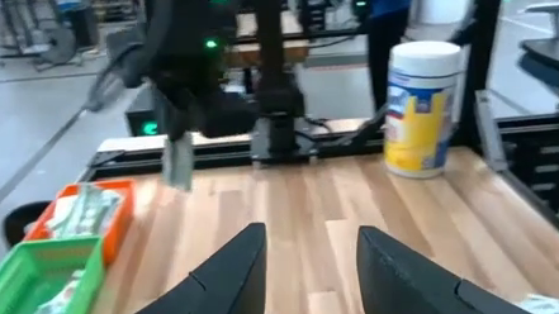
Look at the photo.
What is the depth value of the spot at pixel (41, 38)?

522.2cm.

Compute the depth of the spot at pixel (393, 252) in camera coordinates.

8.6cm.

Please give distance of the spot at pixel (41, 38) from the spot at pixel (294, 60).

482.1cm.

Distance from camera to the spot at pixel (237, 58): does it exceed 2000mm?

No.

